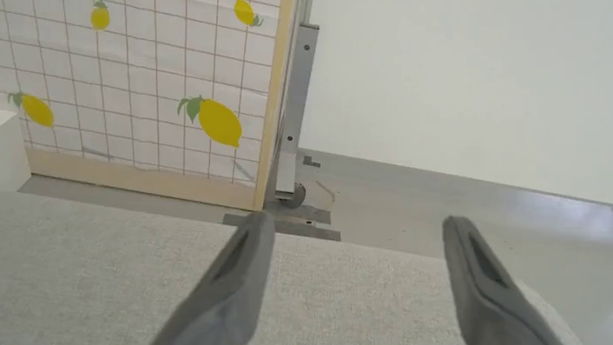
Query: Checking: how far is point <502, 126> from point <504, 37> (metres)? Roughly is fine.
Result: 0.21
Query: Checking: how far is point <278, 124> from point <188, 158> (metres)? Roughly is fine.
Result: 0.19
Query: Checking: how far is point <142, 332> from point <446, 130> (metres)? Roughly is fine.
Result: 0.87
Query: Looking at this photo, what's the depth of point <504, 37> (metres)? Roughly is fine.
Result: 0.87
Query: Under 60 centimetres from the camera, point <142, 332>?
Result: Yes
